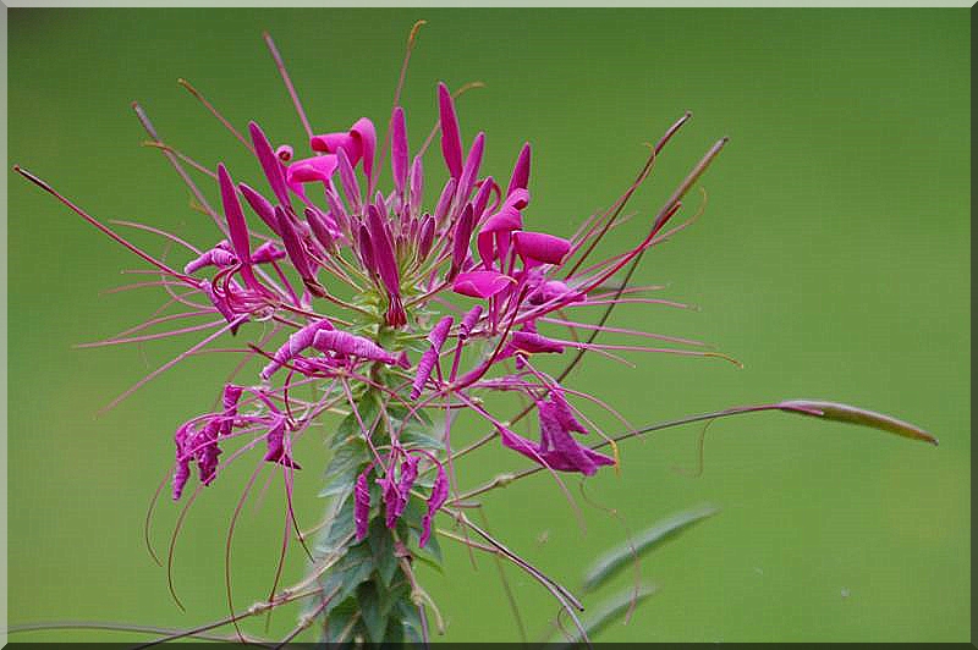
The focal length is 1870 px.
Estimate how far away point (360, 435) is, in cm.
41.8
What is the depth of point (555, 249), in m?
0.409
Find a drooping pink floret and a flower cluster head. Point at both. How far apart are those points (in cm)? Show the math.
Drooping pink floret: pixel (556, 442), depth ≈ 41.2 cm
Flower cluster head: pixel (391, 299), depth ≈ 42.2 cm
Offset across the image ≈ 4.9 cm
Depth offset = 42.2 - 41.2 = 1.0 cm
Total distance = √(offset across the image² + depth offset²) = √(4.9² + 1.0²) = 5.0 cm
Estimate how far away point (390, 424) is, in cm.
41.5
